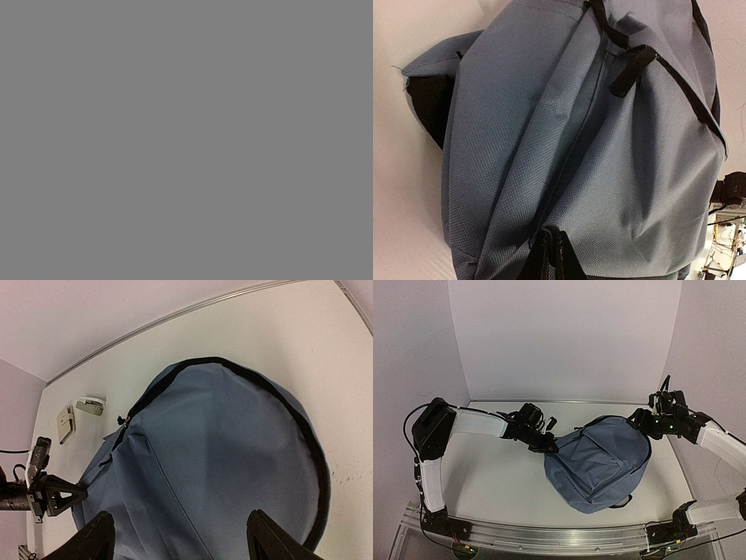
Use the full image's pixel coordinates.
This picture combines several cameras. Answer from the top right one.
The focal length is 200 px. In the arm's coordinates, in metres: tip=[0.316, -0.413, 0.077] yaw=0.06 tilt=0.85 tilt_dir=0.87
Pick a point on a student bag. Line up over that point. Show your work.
Student bag: at (606, 151)
Going straight down, the gripper lands at: (503, 210)
Error right in the image ≈ 0.023 m
Error up in the image ≈ 0.045 m
Image right, in the arm's axes = (cos(yaw), sin(yaw)) = (cos(0.06), sin(0.06)) = (0.998, 0.060)
Image up, in the arm's axes = (-sin(yaw), cos(yaw)) = (-0.060, 0.998)
Move = error right × image right + error up × image up = 0.023 × (0.998, 0.060) + 0.045 × (-0.060, 0.998) = (0.020, 0.046) m
Goal = tip + move = (0.316, -0.413) + (0.020, 0.046) = (0.336, -0.367) m
Distance to move = √(0.020² + 0.046²) = 0.050 m
Lined up before moving (within 0.02 m)? 0.050 ≥ 0.02, so no
